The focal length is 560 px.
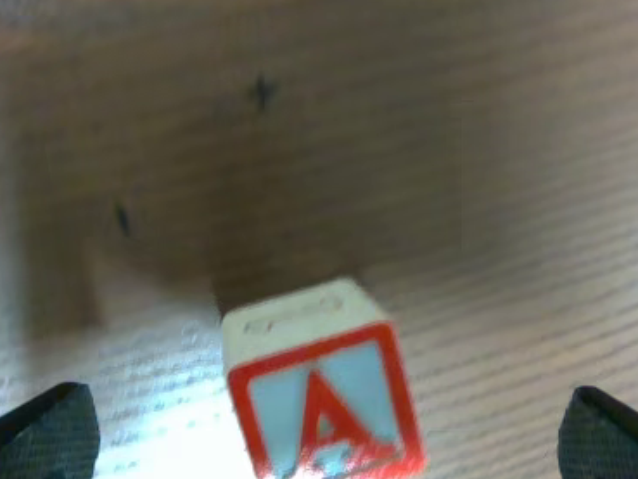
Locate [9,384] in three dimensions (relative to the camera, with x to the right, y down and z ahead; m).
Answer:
(-0.062, 0.029, 0.114)

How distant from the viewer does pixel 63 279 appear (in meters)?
0.11

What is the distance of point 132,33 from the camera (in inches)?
4.25

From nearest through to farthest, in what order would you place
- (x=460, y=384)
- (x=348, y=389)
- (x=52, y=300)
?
(x=348, y=389) < (x=52, y=300) < (x=460, y=384)

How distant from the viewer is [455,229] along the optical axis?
0.420 ft

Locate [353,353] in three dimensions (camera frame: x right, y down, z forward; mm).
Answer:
(6, 18, 92)

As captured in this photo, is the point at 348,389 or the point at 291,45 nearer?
the point at 348,389

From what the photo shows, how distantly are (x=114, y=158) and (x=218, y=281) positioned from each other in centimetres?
3.2

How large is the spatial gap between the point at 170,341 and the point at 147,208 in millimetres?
28

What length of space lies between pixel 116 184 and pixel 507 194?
0.09 meters

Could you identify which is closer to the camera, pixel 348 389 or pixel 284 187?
pixel 348 389

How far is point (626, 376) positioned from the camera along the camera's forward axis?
0.473 ft

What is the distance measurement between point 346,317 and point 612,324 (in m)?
0.08

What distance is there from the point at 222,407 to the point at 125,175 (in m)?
0.05

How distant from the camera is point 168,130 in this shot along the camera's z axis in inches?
4.42

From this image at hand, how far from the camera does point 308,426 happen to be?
9.2 centimetres

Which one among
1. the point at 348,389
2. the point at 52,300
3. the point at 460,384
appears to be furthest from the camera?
the point at 460,384

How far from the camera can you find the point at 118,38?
0.353ft

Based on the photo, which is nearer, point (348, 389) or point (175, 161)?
point (348, 389)

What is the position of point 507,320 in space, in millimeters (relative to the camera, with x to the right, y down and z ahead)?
(45, 19, 135)

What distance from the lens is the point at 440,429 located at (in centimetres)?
13.6

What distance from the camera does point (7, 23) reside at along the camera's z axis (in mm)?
103
